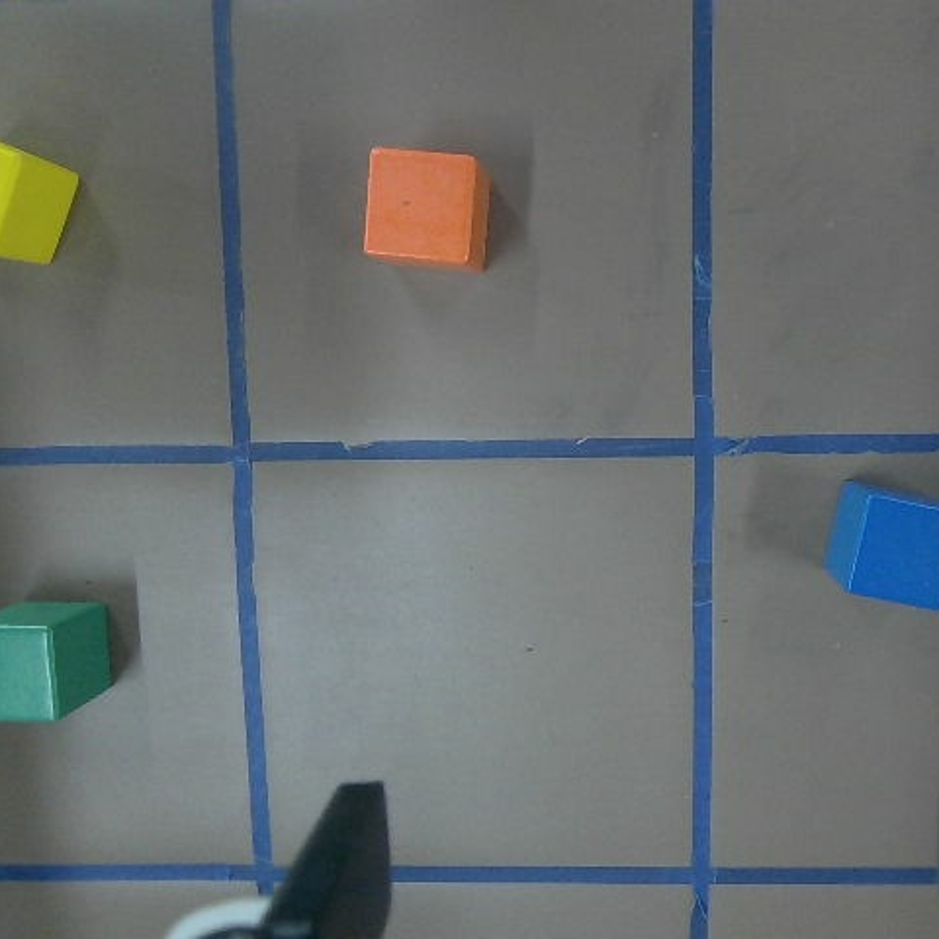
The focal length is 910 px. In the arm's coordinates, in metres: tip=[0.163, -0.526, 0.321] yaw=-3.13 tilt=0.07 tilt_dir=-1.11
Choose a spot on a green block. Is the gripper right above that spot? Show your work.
Green block: pixel (32, 656)
Spot straight below the gripper: (635, 548)
Gap right in the image ≈ -0.300 m
Gap up in the image ≈ -0.042 m
Image right, in the arm's axes = (cos(yaw), sin(yaw)) = (cos(-3.13), sin(-3.13)) = (-1.000, -0.012)
Image up, in the arm's axes = (-sin(yaw), cos(yaw)) = (0.012, -1.000)
Move = gap right · image right + gap up · image up = -0.300 · (-1.000, -0.012) + (-0.042) · (0.012, -1.000) = (0.299, 0.046) m
Target = tip + move = (0.163, -0.526) + (0.299, 0.046) = (0.462, -0.480) m
Distance to move = √(0.299² + 0.046²) = 0.303 m
Lined up (within 0.02 m)? 0.303 ≥ 0.02, so no
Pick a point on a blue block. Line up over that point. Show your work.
Blue block: pixel (896, 542)
Spot straight below the gripper: (635, 548)
Gap right in the image ≈ 0.122 m
Gap up in the image ≈ 0.008 m
Image right, in the arm's axes = (cos(yaw), sin(yaw)) = (cos(-3.13), sin(-3.13)) = (-1.000, -0.012)
Image up, in the arm's axes = (-sin(yaw), cos(yaw)) = (0.012, -1.000)
Move = gap right · image right + gap up · image up = 0.122 · (-1.000, -0.012) + 0.008 · (0.012, -1.000) = (-0.122, -0.009) m
Target = tip + move = (0.163, -0.526) + (-0.122, -0.009) = (0.041, -0.535) m
Distance to move = √((-0.122)² + (-0.009)²) = 0.122 m
Lined up before the move (within 0.02 m)? 0.122 ≥ 0.02, so no
